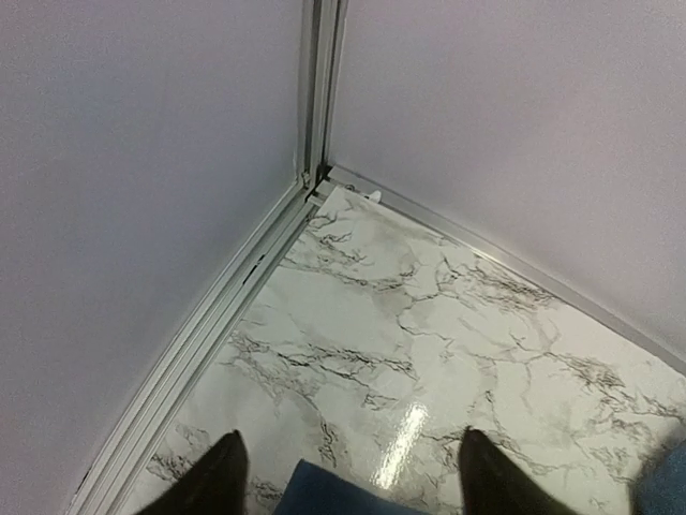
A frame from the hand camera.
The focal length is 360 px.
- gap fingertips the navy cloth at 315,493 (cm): 22.4
